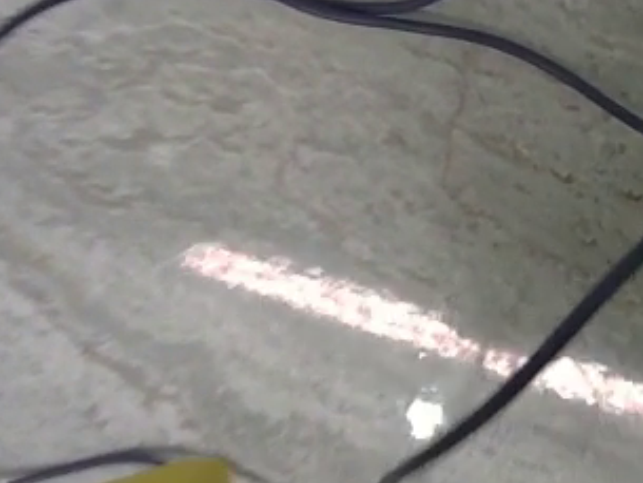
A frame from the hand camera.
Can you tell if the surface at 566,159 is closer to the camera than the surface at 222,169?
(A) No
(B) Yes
B
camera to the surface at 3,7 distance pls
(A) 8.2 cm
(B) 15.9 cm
B
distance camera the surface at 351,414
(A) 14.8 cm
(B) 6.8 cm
A
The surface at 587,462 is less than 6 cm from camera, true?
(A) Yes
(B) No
B
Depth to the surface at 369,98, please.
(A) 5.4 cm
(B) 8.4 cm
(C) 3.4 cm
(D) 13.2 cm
D
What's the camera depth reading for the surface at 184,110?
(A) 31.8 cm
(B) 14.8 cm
B
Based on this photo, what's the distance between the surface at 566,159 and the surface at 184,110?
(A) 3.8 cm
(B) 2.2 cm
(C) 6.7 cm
C
